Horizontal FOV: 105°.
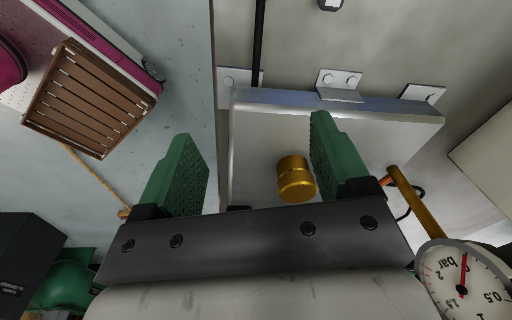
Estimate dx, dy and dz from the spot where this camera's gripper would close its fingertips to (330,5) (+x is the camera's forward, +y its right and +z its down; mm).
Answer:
(27, 62, -114)

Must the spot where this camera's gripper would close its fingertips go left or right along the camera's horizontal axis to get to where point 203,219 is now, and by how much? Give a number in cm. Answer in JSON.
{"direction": "left", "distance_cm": 1.7}

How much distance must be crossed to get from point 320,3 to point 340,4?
1.6cm

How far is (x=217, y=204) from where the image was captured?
2.050m

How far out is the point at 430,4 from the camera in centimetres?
17.6

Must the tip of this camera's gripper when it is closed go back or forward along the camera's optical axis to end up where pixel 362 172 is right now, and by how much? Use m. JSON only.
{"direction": "back", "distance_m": 0.053}

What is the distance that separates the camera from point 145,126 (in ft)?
4.195

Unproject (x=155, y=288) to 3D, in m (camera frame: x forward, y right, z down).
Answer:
(0.057, -0.029, 0.037)

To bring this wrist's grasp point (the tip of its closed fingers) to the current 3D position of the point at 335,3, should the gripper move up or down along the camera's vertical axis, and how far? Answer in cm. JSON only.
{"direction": "up", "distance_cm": 11.5}

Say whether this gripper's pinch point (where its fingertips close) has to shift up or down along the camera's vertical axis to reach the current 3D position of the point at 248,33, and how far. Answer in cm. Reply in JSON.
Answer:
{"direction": "up", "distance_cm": 10.9}

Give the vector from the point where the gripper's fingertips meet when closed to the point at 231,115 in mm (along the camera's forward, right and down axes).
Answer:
(65, -23, -34)

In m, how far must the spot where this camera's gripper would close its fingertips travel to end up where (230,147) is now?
0.101

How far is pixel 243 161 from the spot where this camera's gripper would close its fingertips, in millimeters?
112

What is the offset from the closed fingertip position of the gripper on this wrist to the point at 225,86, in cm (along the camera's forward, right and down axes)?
(8.4, -3.2, -7.1)

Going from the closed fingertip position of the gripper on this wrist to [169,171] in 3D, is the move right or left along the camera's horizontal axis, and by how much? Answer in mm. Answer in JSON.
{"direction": "left", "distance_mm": 42}

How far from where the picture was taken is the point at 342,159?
84 mm

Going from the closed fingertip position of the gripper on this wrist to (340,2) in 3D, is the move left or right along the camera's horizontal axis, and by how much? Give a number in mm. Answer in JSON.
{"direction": "right", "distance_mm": 69}

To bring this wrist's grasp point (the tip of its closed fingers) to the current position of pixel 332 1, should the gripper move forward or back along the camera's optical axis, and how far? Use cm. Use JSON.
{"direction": "forward", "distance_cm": 2.5}
